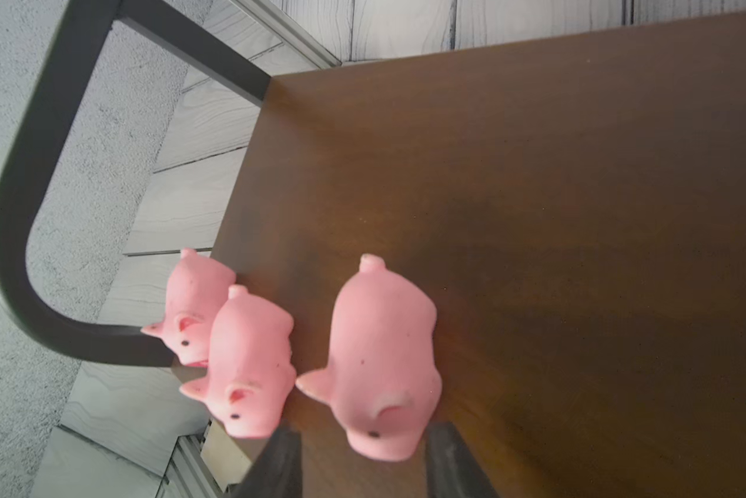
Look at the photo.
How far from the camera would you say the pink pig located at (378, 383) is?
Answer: 10.0 cm
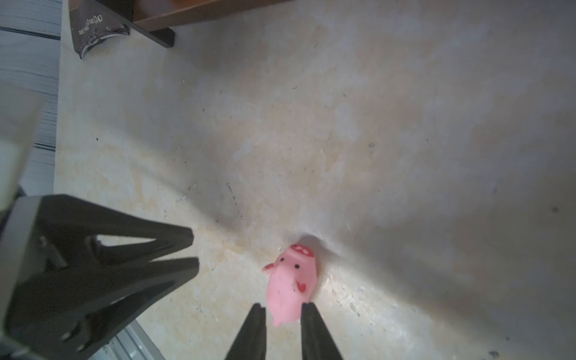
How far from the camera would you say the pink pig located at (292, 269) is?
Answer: 12.4 cm
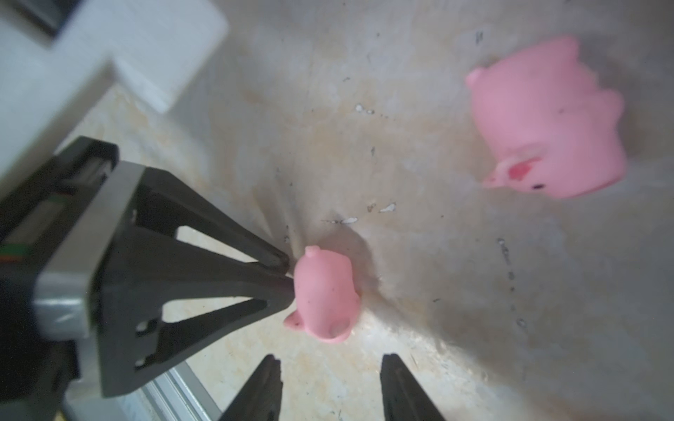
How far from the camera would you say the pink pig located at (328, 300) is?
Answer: 10.9 cm
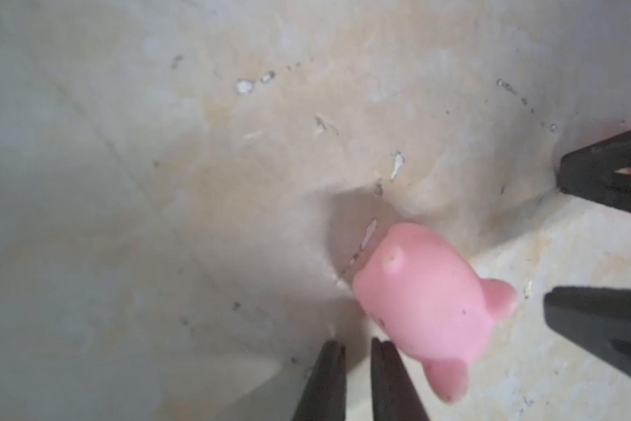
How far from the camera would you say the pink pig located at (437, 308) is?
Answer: 7.3 cm
